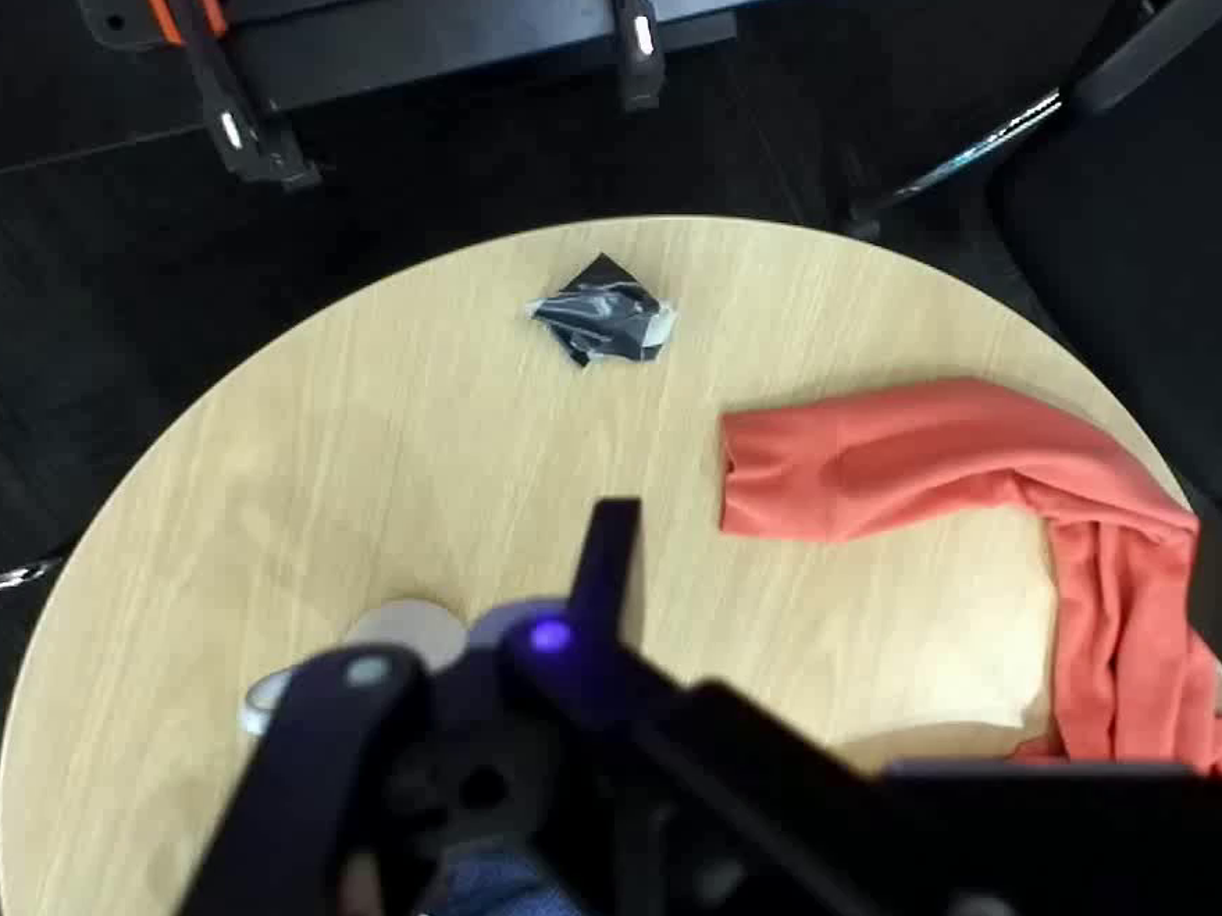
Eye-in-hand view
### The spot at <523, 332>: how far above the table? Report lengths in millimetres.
It's 0 mm up.

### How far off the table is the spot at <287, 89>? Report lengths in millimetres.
Its height is 60 mm.

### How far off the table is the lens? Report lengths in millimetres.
It's 681 mm up.

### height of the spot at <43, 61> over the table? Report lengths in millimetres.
It's 68 mm up.

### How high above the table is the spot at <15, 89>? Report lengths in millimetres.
It's 69 mm up.

